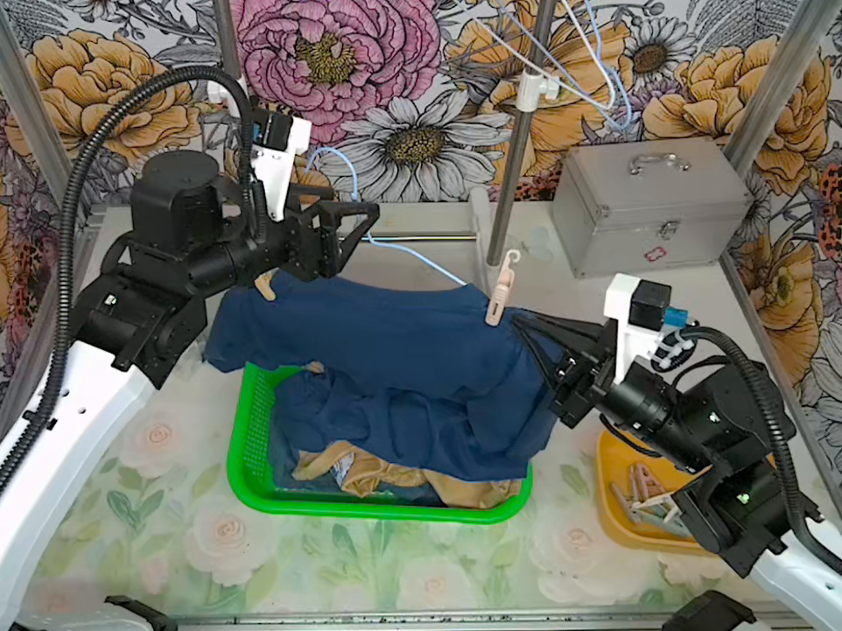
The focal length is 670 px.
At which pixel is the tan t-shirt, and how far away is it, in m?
(360, 476), 0.804 m
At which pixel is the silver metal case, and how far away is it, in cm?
(664, 217), 104.9 cm
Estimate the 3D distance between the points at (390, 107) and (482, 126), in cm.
16.2
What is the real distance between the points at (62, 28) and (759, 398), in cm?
101.5
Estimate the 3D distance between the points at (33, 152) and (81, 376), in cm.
80.7
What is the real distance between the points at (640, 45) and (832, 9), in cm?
25.4
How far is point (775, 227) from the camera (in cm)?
109.6
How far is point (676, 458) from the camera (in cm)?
58.2
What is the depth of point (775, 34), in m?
1.015
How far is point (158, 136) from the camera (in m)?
1.154
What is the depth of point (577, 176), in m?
1.085
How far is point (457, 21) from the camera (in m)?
0.982
